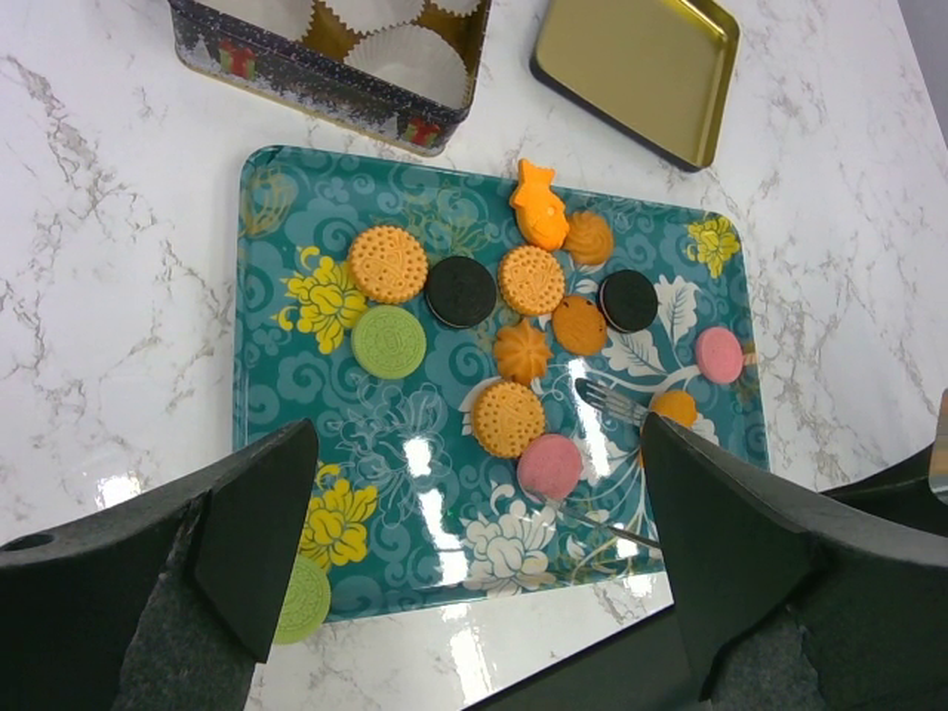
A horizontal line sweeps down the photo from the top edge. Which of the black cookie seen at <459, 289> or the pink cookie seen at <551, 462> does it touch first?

the black cookie

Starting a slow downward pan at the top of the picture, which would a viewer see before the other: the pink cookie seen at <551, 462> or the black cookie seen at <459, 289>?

the black cookie

